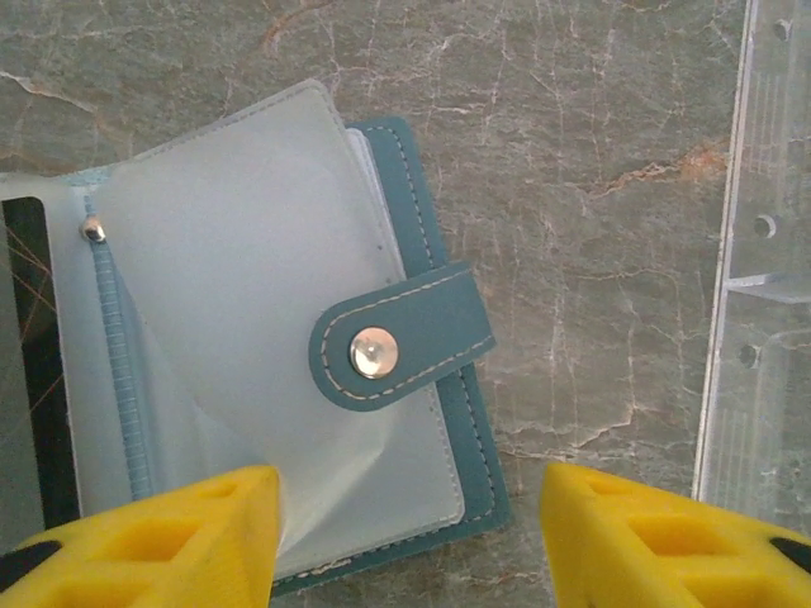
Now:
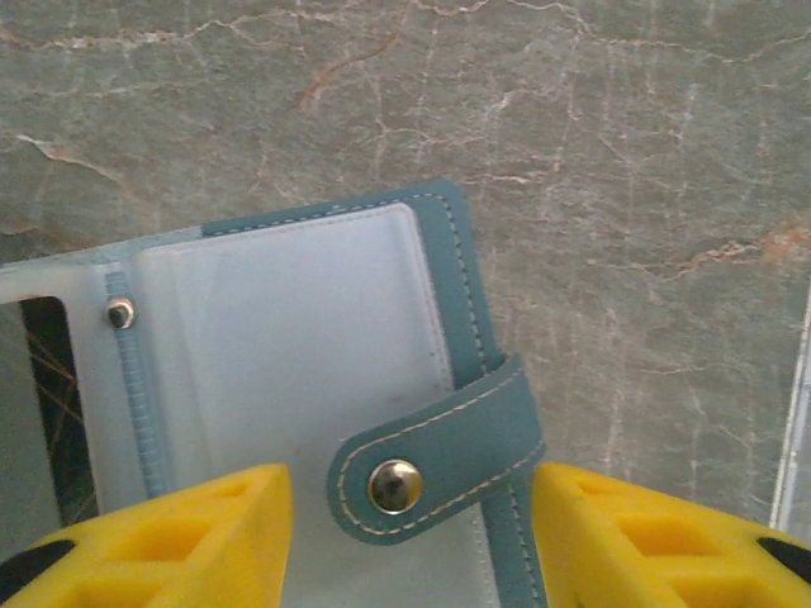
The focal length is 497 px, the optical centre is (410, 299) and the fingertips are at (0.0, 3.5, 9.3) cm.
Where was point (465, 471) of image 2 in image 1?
[430, 347]
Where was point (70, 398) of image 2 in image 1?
[43, 288]
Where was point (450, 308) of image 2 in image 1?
[400, 216]
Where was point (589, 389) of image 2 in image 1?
[532, 293]
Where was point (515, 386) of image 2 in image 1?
[465, 281]
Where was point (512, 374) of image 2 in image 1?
[462, 270]
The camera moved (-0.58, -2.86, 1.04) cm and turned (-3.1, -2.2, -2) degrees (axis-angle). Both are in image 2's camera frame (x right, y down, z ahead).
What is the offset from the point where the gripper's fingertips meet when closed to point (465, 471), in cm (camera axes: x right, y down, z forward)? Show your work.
Match in image 1: (430, 347)
Lens distortion: small
Without the rotation = (430, 347) rotated by (3.1, 2.2, 2) degrees = (448, 321)
Parallax in y = 321 − 471 = -150 px
Pixels from centre = 321 − 299 = 22 px
Depth = (focal length × move down − pixels from centre × move ahead) ÷ parallax = (497 × (-2.86) − 22 × 1.04) ÷ (-150) = (-1421.42 − 22.88) ÷ (-150) = -1444.3 ÷ (-150) = 9.6 cm
Right of the camera = (x − centre x) × depth ÷ focal length = (465 − 410) × 9.6 ÷ 497 = 1.1 cm
Down from the camera = (y − centre y) × depth ÷ focal length = (471 − 299) × 9.6 ÷ 497 = 3.3 cm
From the fingertips = (right, down, depth) − fingertips = (1.1, 3.3, 9.6) − (0.0, 3.5, 9.3) = (1.1, -0.2, 0.3) cm
If I closed now, would that point be between the fingertips? yes
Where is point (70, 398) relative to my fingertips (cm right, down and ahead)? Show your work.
Match in image 1: (43, 288)
Lens distortion: small
Without the rotation = (43, 288) rotated by (3.1, 2.2, 2) degrees = (72, 250)
Parallax in y = 250 − 398 = -148 px
Pixels from centre = 250 − 299 = -49 px
Depth = (focal length × move down − pixels from centre × move ahead) ÷ parallax = (497 × (-2.86) − (-49) × 1.04) ÷ (-148) = (-1421.42 − (-50.96)) ÷ (-148) = -1370.46 ÷ (-148) = 9.3 cm
Right of the camera = (x − centre x) × depth ÷ focal length = (70 − 410) × 9.3 ÷ 497 = -6.4 cm
Down from the camera = (y − centre y) × depth ÷ focal length = (398 − 299) × 9.3 ÷ 497 = 1.9 cm
From the fingertips = (right, down, depth) − fingertips = (-6.4, 1.9, 9.3) − (0.0, 3.5, 9.3) = (-6.4, -1.6, 0.0) cm
If I closed now, would that point be between the fingertips? no
